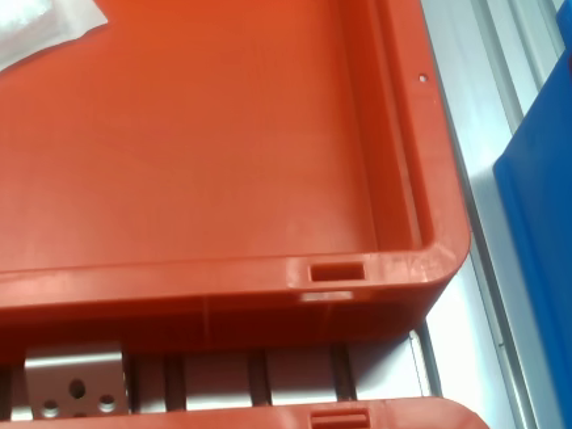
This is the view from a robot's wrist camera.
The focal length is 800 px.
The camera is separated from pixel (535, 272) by 40.2 centimetres.
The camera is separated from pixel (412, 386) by 38.4 centimetres.
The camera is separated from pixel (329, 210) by 41.9 centimetres.
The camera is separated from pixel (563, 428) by 37.9 centimetres.
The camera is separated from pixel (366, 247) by 41.2 centimetres.
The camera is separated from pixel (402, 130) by 36.2 centimetres.
